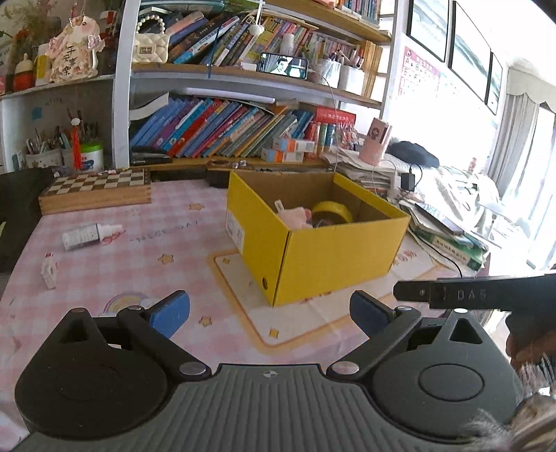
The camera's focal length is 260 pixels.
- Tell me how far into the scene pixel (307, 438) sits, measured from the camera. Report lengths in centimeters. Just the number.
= 3.8
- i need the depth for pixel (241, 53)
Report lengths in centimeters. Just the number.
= 66.2
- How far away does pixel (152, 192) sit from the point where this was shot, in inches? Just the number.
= 23.6
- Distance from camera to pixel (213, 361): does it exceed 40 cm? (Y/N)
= N
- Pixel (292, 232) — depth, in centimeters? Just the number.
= 27.9
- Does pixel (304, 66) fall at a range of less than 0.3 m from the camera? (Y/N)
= N
